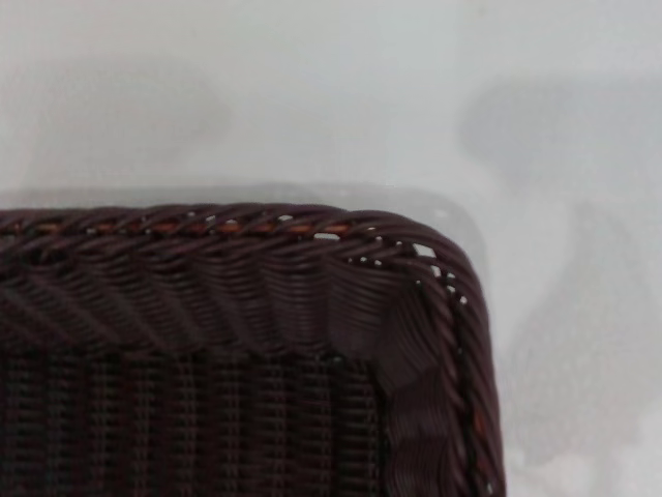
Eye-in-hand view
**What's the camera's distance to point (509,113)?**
Depth: 0.303 m.

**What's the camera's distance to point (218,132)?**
Depth: 0.315 m.

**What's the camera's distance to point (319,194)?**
Depth: 0.305 m.

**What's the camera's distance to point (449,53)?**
Depth: 0.311 m.

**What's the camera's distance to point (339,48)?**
Depth: 0.318 m.

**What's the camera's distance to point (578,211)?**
Depth: 0.292 m.

